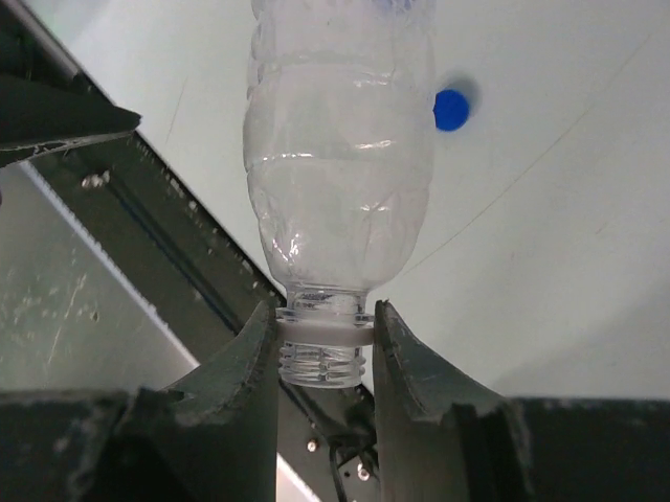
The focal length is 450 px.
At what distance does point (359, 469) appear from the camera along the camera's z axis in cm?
42.7

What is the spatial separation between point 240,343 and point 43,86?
0.187m

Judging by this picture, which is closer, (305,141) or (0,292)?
(305,141)

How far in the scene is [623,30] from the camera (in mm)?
297

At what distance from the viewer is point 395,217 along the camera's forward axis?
129 mm

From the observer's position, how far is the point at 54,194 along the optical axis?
0.472m

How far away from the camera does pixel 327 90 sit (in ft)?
0.414

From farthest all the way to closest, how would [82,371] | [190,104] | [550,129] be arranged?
[82,371] → [190,104] → [550,129]

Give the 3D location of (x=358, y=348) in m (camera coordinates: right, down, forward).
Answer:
(0.007, 0.029, 0.132)

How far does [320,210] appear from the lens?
0.127 metres

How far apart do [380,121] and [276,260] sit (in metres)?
0.049

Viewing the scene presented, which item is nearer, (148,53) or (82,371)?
(148,53)

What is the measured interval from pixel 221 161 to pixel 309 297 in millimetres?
310

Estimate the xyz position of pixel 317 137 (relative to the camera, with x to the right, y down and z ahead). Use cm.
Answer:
(-0.5, -3.2, 12.6)

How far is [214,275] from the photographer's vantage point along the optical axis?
17.08 inches

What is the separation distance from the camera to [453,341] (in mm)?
378

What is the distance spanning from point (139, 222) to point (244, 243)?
0.116 metres
